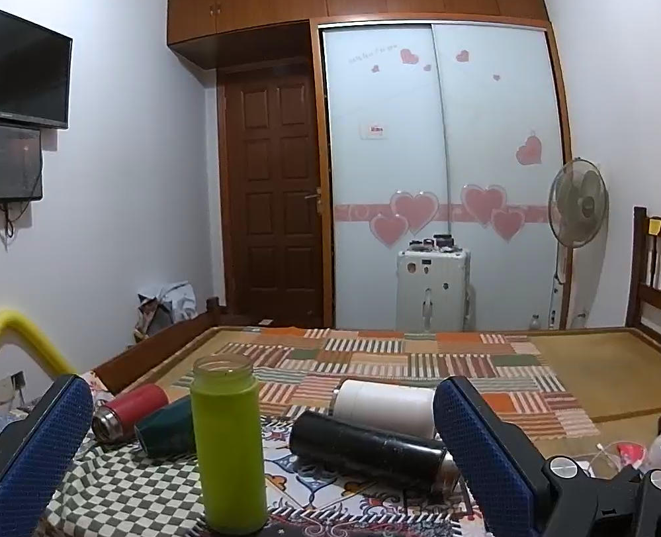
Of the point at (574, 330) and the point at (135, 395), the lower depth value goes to the point at (135, 395).
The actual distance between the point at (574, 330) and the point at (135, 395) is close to 166 cm.
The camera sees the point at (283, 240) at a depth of 312 cm.
